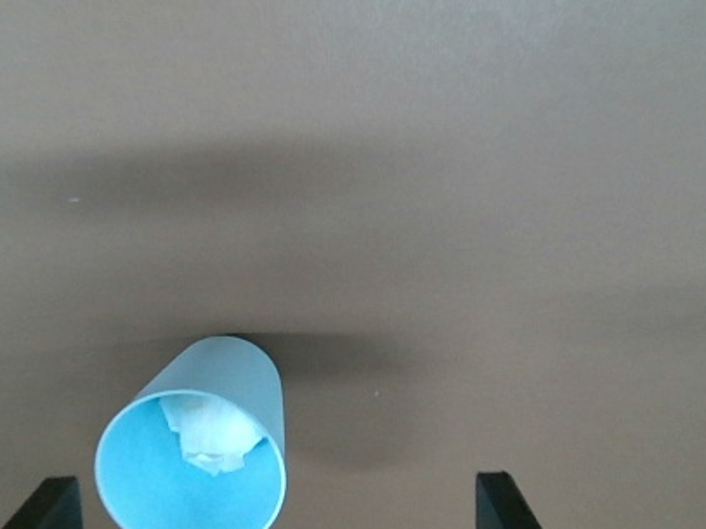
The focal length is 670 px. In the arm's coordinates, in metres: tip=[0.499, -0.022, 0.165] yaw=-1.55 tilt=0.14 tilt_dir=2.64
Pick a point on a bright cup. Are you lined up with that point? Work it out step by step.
Bright cup: at (191, 514)
Spot straight below the gripper: (322, 282)
Gap right in the picture ≈ -0.056 m
Gap up in the picture ≈ -0.091 m
Picture right, in the arm's axes = (cos(yaw), sin(yaw)) = (cos(-1.55), sin(-1.55)) = (0.021, -1.000)
Picture up, in the arm's axes = (-sin(yaw), cos(yaw)) = (1.000, 0.021)
Move = gap right * picture right + gap up * picture up = -0.056 * (0.021, -1.000) + (-0.091) * (1.000, 0.021) = (-0.092, 0.054) m
New position = tip + move = (0.499, -0.022) + (-0.092, 0.054) = (0.407, 0.032) m
Length of the move = sqrt((-0.092)^2 + 0.054^2) = 0.107 m
Lined up (within 0.02 m)? 0.107 >= 0.02, so no
